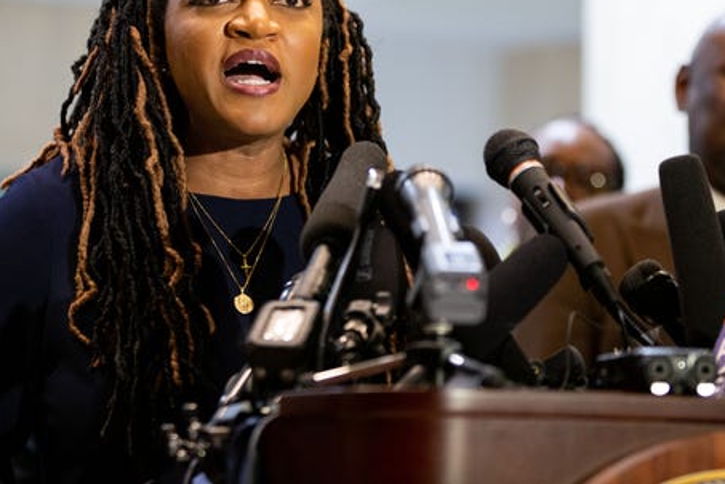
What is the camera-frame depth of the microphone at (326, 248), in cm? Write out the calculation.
Edges: (364, 142), (280, 384)
Real size across the line of sight ~ 28.6 cm
Size in the image = sqrt((364 - 280)**2 + (384 - 142)**2) = 256 px
Focal length ~ 3590 px
Distance from the camera = focal length * real size / size in the image = 3590 * 28.6 / 256 = 401.1 cm
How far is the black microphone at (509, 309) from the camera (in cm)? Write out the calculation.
Edges: (549, 234), (507, 377)
Real size across the line of sight ~ 16.8 cm
Size in the image = sqrt((549 - 507)**2 + (377 - 234)**2) = 149 px
Distance from the camera = focal length * real size / size in the image = 3590 * 16.8 / 149 = 404.8 cm
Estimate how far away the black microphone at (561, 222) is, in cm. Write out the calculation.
Edges: (501, 129), (632, 345)
Real size across the line of sight ~ 30.5 cm
Size in the image = sqrt((632 - 501)**2 + (345 - 129)**2) = 253 px
Distance from the camera = focal length * real size / size in the image = 3590 * 30.5 / 253 = 432.8 cm
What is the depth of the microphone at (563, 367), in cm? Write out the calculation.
Edges: (532, 366), (586, 366)
Real size across the line of sight ~ 6.8 cm
Size in the image = 586 - 532 = 54 px
Distance from the camera = focal length * real size / size in the image = 3590 * 6.8 / 54 = 452.1 cm
